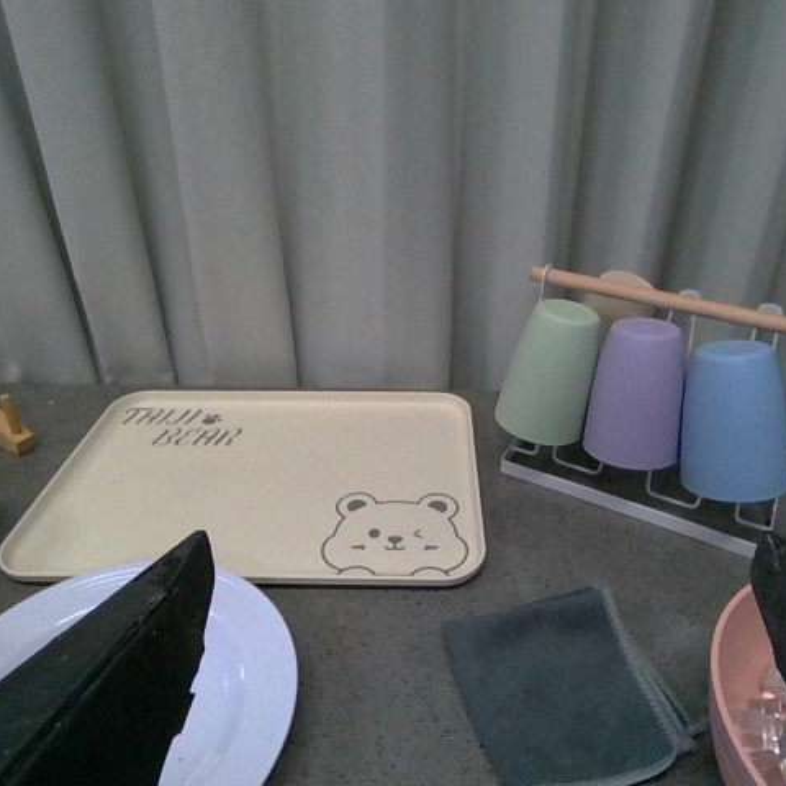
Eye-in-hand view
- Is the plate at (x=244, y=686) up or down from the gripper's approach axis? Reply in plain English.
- Go down.
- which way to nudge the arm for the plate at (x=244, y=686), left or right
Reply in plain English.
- Should be left.
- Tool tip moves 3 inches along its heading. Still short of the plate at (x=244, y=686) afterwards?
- yes
